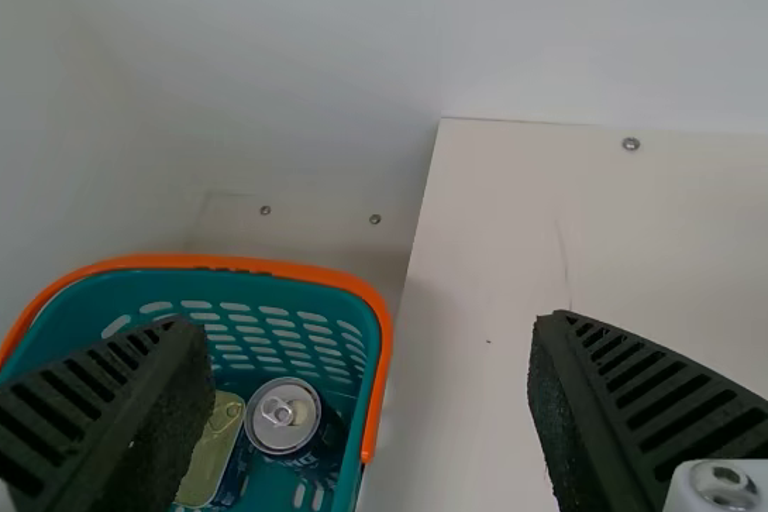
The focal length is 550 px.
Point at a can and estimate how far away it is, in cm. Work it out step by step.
Location: (292, 428)
Endpoints: (281, 464), (315, 391)
Size in the image = sqrt((315 - 281)^2 + (464 - 391)^2) = 81 px
Physical size: about 5.4 cm
Depth = focal length * physical size / size in the image = 550 * 5.4 / 81 = 36.7 cm
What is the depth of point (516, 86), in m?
0.47
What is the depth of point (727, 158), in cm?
45.4
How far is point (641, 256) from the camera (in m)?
0.42
